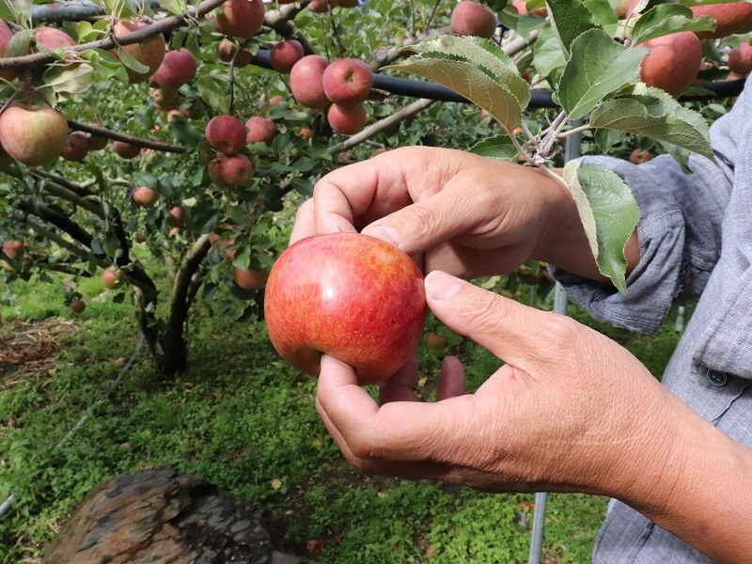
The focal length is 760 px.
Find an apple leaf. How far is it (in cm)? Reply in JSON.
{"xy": [473, 73], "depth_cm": 33.8}
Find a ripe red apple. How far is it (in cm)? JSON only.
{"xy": [345, 305], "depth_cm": 37.1}
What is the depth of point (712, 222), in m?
0.48
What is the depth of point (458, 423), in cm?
34.2
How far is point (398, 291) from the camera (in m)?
0.38
